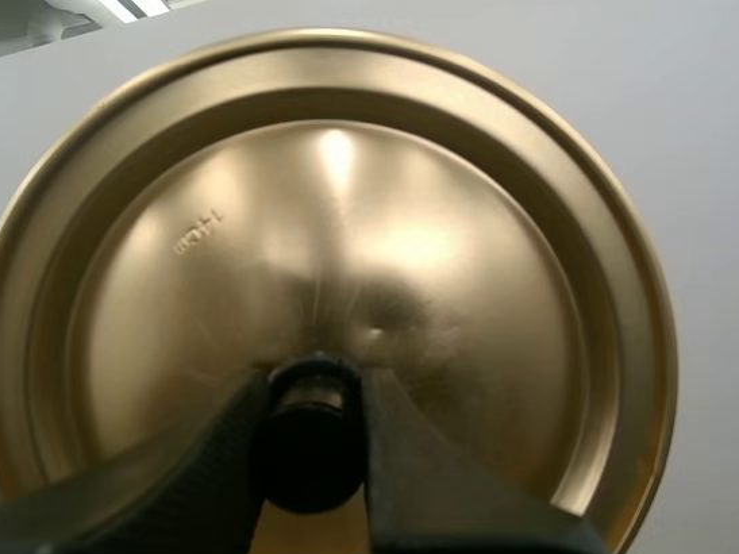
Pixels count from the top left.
Relative to the camera, the spot at pixel (146,6) sits at a depth of 219.8 centimeters.
The picture puts the spot at pixel (695,500) at a depth of 40.8 centimeters.
Of the spot at pixel (334,342) and the spot at pixel (7,120), the one farther from the camera is the spot at pixel (7,120).
